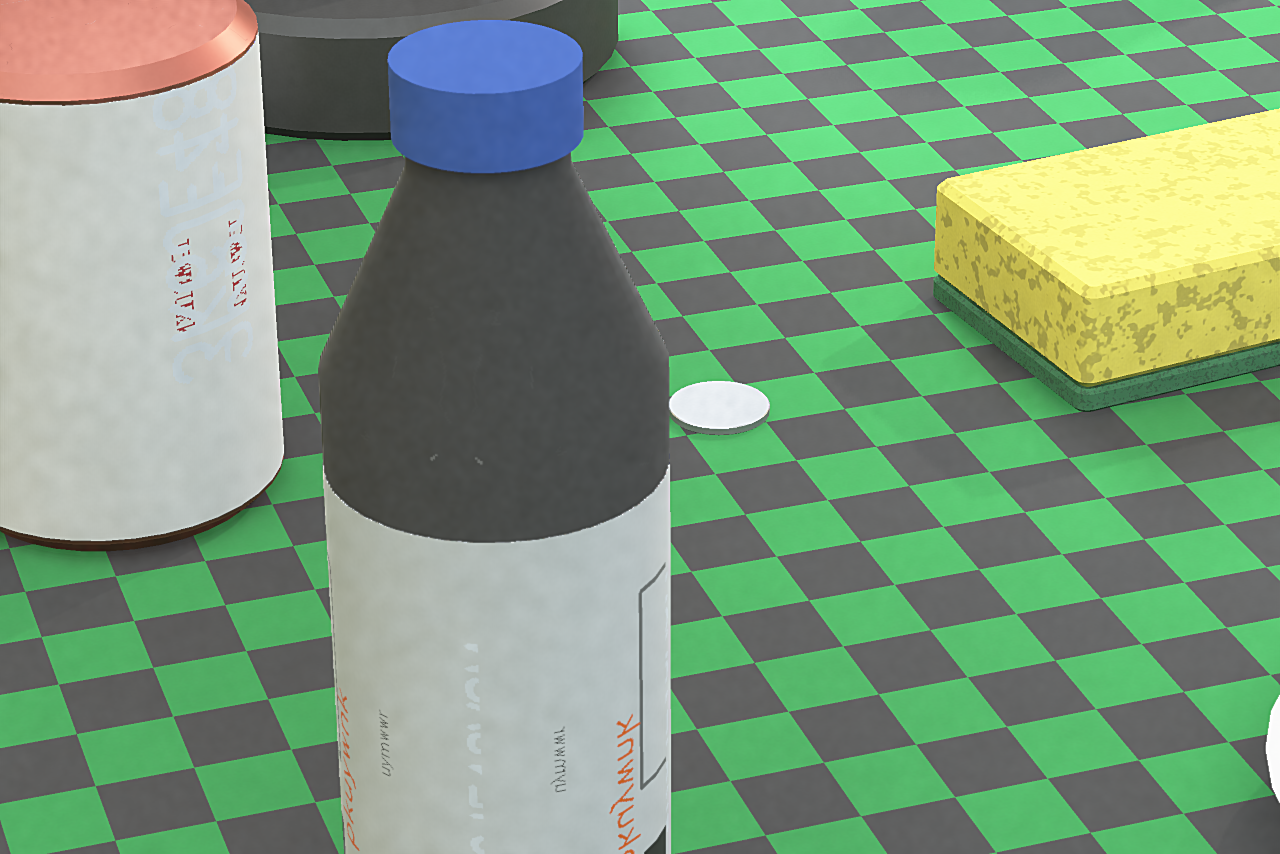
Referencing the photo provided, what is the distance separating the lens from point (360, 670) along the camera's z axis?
0.576 metres

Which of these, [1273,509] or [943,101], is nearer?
[1273,509]

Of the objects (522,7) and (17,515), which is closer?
(17,515)

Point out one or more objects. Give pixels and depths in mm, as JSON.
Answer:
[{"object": "coin", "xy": [719, 408], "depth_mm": 809}]

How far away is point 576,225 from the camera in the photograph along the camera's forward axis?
0.549m

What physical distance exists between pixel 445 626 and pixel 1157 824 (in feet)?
0.561

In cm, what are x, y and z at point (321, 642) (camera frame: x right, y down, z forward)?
(-6.5, 4.4, 72.4)

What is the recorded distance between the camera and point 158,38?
0.722 meters

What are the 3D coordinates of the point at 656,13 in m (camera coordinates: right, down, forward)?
(0.005, -0.121, 1.031)

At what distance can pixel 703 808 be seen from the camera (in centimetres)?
67.1

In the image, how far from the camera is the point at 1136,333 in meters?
0.805

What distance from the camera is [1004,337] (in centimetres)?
83.4

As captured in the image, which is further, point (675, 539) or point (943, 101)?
point (943, 101)

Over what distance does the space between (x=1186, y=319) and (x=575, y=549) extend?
11.45 inches

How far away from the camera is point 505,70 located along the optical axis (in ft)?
1.768

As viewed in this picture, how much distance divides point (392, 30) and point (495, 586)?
40.2 centimetres

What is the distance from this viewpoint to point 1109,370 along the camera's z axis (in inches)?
31.76
